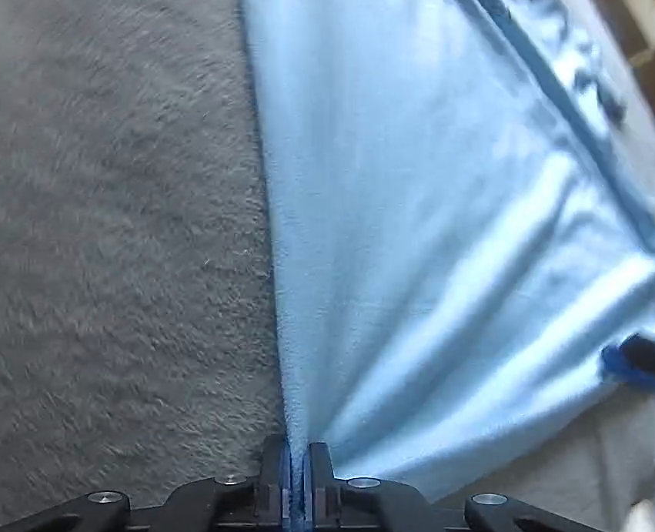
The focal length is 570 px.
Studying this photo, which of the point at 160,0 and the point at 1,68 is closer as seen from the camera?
the point at 1,68

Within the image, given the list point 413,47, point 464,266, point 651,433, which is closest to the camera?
point 464,266

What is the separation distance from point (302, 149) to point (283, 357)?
76mm

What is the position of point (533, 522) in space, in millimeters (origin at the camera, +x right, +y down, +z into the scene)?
(36, 43, 87)

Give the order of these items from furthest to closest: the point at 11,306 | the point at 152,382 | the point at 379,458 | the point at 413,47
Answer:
the point at 413,47 > the point at 379,458 > the point at 152,382 > the point at 11,306

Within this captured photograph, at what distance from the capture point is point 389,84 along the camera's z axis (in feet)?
0.859

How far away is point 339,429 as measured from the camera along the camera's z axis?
0.540 feet

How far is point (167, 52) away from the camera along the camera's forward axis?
18.0cm

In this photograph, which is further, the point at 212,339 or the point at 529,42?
the point at 529,42

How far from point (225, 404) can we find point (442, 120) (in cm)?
19.2

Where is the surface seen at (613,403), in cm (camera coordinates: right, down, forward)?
(18.0, 8.1, 32.2)

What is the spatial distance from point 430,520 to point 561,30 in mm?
627

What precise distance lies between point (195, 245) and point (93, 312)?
3.9 centimetres

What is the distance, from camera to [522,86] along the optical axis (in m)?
0.392

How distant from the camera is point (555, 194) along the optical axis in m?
0.355

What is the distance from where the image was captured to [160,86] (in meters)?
0.173

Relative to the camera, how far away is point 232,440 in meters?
0.151

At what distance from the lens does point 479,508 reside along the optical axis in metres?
0.091

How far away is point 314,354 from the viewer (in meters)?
0.170

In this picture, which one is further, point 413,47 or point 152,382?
point 413,47

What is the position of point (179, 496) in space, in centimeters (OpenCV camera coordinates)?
(-2.6, 4.1, 9.5)

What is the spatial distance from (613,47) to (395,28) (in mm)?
934

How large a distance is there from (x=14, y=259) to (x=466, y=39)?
318mm
